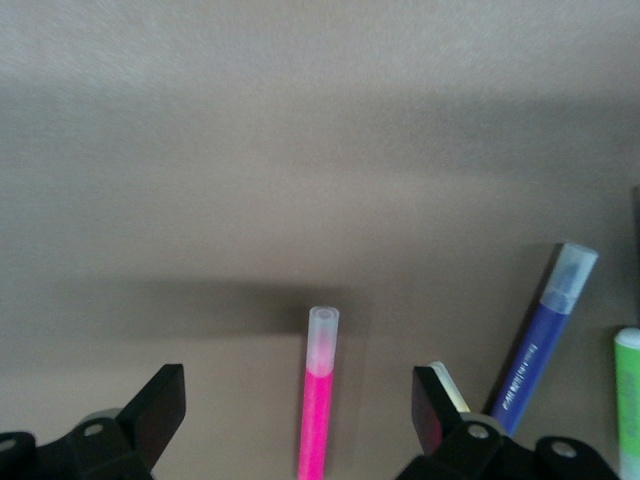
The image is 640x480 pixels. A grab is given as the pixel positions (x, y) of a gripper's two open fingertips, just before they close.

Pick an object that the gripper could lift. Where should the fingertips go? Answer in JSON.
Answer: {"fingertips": [[503, 335], [563, 346]]}

